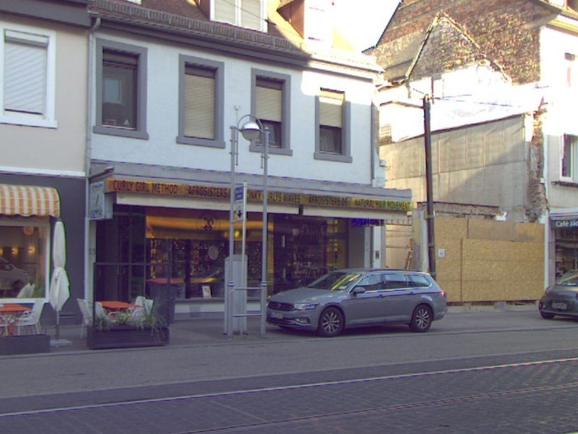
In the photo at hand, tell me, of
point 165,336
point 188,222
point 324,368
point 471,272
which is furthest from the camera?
point 471,272

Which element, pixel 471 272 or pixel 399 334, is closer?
pixel 399 334

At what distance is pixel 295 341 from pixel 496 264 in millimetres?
14245

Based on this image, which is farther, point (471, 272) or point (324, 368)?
point (471, 272)

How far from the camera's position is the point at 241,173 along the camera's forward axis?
667 inches

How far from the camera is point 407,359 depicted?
10.2 meters

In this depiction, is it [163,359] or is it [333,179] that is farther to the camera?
[333,179]

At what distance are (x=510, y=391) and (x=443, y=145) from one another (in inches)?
906

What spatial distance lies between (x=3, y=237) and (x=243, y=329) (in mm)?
10700

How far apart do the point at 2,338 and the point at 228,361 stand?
13.2 ft

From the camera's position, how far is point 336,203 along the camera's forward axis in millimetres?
18823

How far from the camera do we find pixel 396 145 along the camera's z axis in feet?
106

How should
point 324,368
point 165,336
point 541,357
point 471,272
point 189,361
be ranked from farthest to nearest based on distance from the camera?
point 471,272 > point 165,336 > point 541,357 > point 189,361 > point 324,368

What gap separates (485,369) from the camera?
366 inches

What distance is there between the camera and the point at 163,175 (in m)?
15.7

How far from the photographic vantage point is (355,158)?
21.5m

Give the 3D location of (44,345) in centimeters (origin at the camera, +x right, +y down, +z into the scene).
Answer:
(-422, 213, 1136)

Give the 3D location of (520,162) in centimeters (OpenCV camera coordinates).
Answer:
(867, -193, 2714)

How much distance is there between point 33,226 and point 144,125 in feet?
12.2

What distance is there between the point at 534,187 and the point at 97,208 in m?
17.5

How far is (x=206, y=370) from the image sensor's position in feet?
30.3

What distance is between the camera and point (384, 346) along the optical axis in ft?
41.1

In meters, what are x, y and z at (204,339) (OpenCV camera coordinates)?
(-1.63, 2.26, 12.99)
